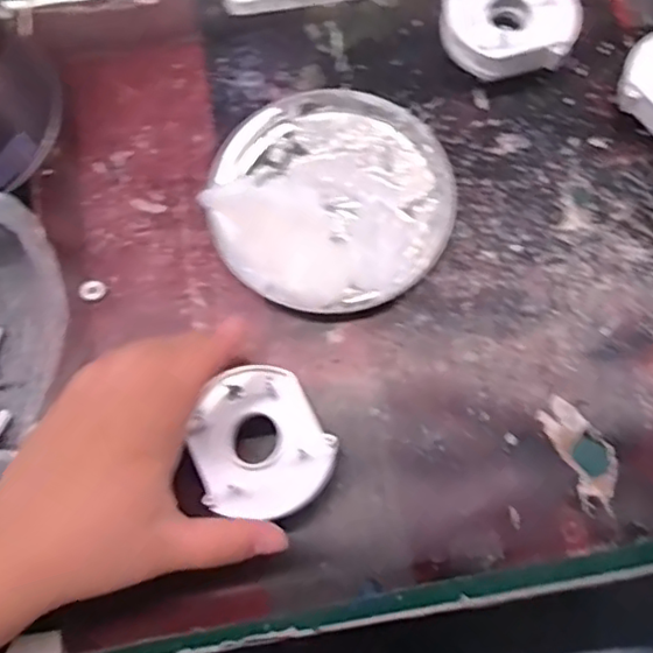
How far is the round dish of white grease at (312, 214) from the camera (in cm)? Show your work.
Endpoints: (198, 201), (456, 201)
True size ~ 14.1 cm
Size in pixels = 456 - 198 = 258 px
Focal length ~ 710 px
Distance from the camera = focal length * true size / size in pixels = 710 * 14.1 / 258 = 38.8 cm
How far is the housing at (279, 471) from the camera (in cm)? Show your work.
Endpoints: (262, 364), (262, 521)
True size ~ 7.4 cm
Size in pixels = 521 - 364 = 157 px
Distance from the camera = focal length * true size / size in pixels = 710 * 7.4 / 157 = 33.5 cm
